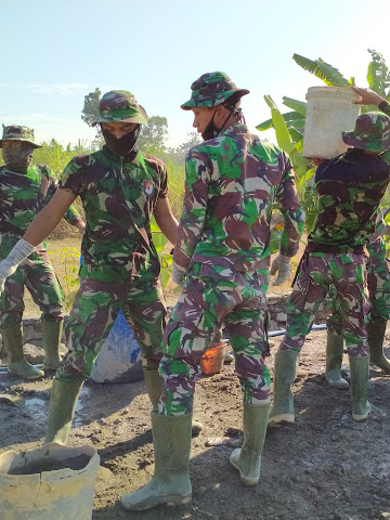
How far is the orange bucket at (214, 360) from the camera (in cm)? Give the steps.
Edges: (218, 341), (208, 376)
True size ≈ 32.3 cm
Size in the image = √((218 − 208)² + (376 − 341)²) = 36 px
Focal length ≈ 570 px
Depth = focal length × true size ÷ size in the image = 570 × 32.3 ÷ 36 = 511.4 cm
